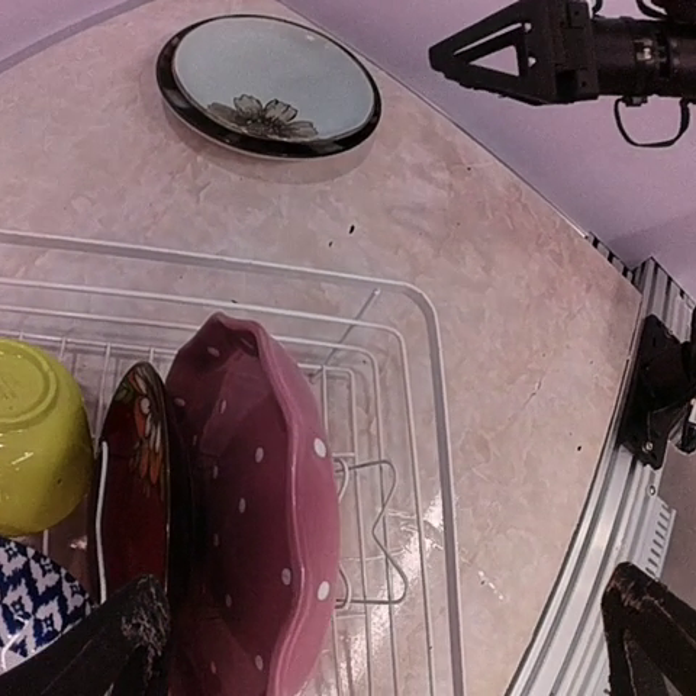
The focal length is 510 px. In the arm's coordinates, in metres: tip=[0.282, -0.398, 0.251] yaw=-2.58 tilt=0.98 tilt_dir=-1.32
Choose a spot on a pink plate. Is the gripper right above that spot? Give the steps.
Pink plate: at (253, 622)
Going straight down, the gripper lands at: (309, 595)
Offset right in the picture ≈ -0.014 m
Offset up in the picture ≈ -0.010 m
Picture right, in the arm's axes = (cos(yaw), sin(yaw)) = (cos(-2.58), sin(-2.58)) = (-0.846, -0.533)
Picture up, in the arm's axes = (-sin(yaw), cos(yaw)) = (0.533, -0.846)
Move = offset right × picture right + offset up × picture up = -0.014 × (-0.846, -0.533) + (-0.010) × (0.533, -0.846) = (0.007, 0.016) m
New position = tip + move = (0.282, -0.398) + (0.007, 0.016) = (0.289, -0.382) m
Distance to move = √(0.007² + 0.016²) = 0.017 m
Lined up (within 0.02 m)? 0.017 < 0.02, so yes
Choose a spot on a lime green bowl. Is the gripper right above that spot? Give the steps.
Lime green bowl: at (2, 434)
Going straight down, the gripper lands at: (309, 595)
Offset right in the picture ≈ -0.123 m
Offset up in the picture ≈ 0.053 m
Picture right, in the arm's axes = (cos(yaw), sin(yaw)) = (cos(-2.58), sin(-2.58)) = (-0.846, -0.533)
Picture up, in the arm's axes = (-sin(yaw), cos(yaw)) = (0.533, -0.846)
Move = offset right × picture right + offset up × picture up = -0.123 × (-0.846, -0.533) + 0.053 × (0.533, -0.846) = (0.132, 0.021) m
New position = tip + move = (0.282, -0.398) + (0.132, 0.021) = (0.414, -0.377) m
Distance to move = √(0.132² + 0.021²) = 0.134 m
Lined up (within 0.02 m)? 0.134 ≥ 0.02, so no
